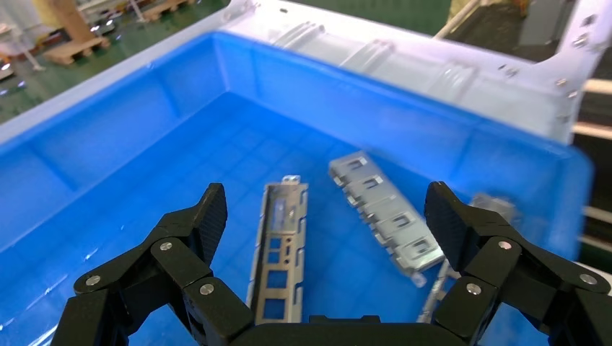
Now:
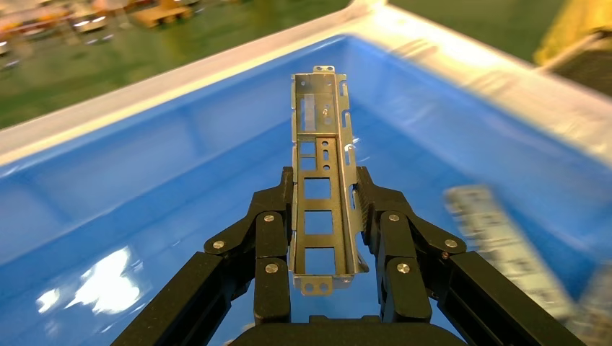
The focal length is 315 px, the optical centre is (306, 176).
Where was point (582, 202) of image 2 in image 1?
[444, 147]
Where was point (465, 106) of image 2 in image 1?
[326, 80]
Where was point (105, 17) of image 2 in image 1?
[10, 64]
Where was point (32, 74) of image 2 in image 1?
out of view
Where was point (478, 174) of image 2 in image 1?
[359, 143]
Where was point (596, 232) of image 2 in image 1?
[463, 172]
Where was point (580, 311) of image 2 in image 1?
hidden
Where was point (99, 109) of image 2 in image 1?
out of view
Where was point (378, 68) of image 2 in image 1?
[246, 61]
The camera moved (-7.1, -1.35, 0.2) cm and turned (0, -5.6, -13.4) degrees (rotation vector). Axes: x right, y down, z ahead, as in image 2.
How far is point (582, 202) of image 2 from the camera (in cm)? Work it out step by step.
Match in image 1: (444, 147)
Lens distortion: small
Corrected for the turn = (444, 147) rotated by (0, 5.6, 13.4) degrees = (485, 184)
Shift in x = 485 − 582 = -97 px
Pixels from centre = 485 − 306 = 179 px
Depth = (focal length × move right − pixels from centre × move ahead) / shift = (315 × (-7.1) − 179 × 0.2) / (-97) = (-2236.5 − 35.8) / (-97) = -2272.3 / (-97) = 23.4 cm
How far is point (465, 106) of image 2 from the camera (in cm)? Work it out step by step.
Match in image 1: (326, 80)
Lens distortion: small
Corrected for the turn = (326, 80) rotated by (0, 5.6, 13.4) degrees = (379, 90)
Shift in x = 379 − 465 = -86 px
Pixels from centre = 379 − 306 = 73 px
Depth = (focal length × move right − pixels from centre × move ahead) / shift = (315 × (-7.1) − 73 × 0.2) / (-86) = (-2236.5 − 14.6) / (-86) = -2251.1 / (-86) = 26.2 cm
